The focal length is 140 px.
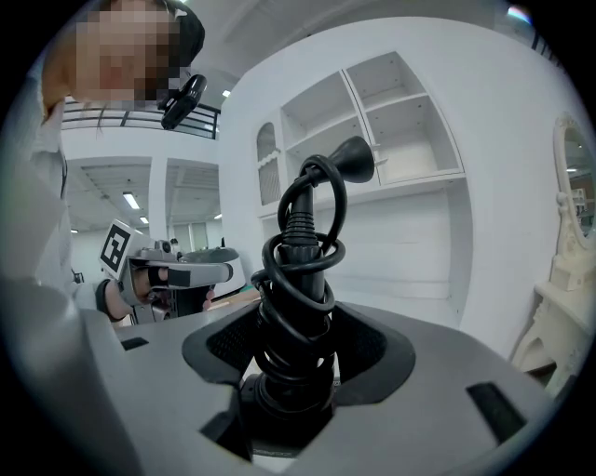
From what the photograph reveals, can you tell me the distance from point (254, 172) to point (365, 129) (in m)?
0.692

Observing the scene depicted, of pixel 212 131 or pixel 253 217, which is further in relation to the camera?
pixel 212 131

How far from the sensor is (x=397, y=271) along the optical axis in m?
0.616

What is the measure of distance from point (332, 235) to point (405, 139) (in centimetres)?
80.0

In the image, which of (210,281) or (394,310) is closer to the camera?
(210,281)

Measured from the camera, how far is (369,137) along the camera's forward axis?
42.7 centimetres

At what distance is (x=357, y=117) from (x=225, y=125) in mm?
2330

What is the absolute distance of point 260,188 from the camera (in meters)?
0.840

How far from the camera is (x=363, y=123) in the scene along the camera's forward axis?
16.84 inches

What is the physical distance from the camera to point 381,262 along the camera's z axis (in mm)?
667

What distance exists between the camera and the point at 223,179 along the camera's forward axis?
182.1cm

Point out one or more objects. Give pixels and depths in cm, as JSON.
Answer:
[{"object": "black hair dryer", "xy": [307, 250], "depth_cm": 9.3}]

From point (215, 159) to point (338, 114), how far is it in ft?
6.722

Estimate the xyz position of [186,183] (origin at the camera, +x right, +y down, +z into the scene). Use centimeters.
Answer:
(-235.0, -111.7, 241.9)

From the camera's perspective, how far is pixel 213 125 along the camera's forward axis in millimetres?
1978

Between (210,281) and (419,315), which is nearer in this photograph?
(210,281)

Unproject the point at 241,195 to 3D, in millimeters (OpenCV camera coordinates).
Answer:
(-638, -462, 1503)

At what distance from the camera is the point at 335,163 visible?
0.092 m
